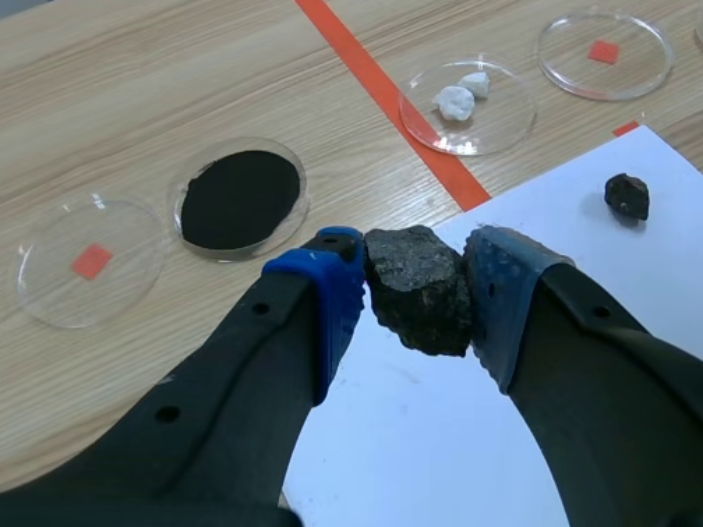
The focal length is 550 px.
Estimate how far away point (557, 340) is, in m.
0.107
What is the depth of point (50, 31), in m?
0.479
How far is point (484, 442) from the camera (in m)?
0.260
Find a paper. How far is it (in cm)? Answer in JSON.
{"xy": [473, 460], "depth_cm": 25.6}
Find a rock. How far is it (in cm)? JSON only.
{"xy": [419, 292], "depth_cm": 13.6}
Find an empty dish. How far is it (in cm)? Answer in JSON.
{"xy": [55, 289], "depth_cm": 33.0}
